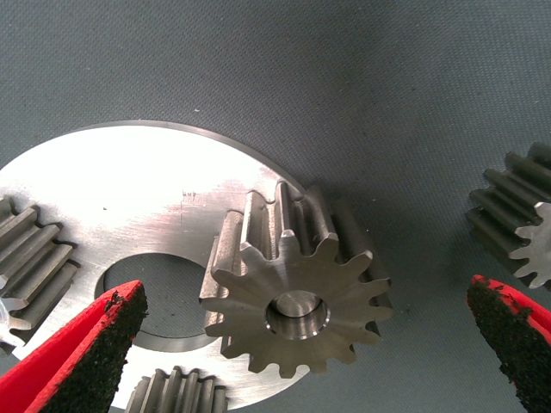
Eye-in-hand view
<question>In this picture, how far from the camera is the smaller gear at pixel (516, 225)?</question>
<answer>9.9 cm</answer>
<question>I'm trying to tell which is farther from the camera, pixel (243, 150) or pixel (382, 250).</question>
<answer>pixel (382, 250)</answer>
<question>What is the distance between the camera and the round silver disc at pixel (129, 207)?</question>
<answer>10.6 cm</answer>
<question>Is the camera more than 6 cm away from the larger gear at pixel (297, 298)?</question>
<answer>yes</answer>
